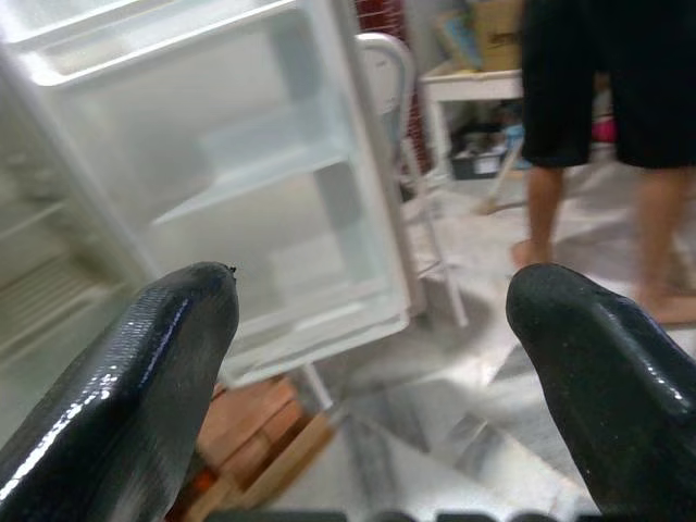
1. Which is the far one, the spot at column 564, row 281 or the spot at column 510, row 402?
The spot at column 510, row 402, by depth.
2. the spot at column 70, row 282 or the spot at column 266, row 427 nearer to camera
The spot at column 70, row 282, it seems.
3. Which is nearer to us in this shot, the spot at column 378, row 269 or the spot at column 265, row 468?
I'd say the spot at column 378, row 269.
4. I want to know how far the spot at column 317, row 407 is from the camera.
The spot at column 317, row 407 sits about 1.017 metres away.
